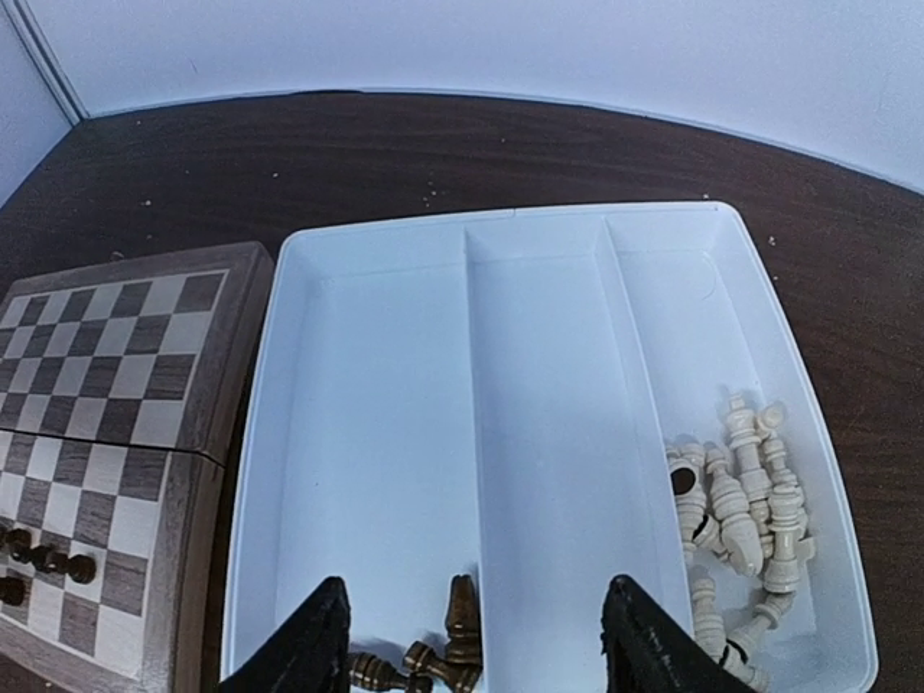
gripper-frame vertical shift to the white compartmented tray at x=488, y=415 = 44 mm down.
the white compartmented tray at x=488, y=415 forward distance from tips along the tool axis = 146 mm.
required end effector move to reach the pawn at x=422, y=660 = 21 mm left, 102 mm down, 43 mm forward.
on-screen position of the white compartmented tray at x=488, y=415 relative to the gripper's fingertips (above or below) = Above.
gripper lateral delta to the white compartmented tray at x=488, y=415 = 8 mm right.
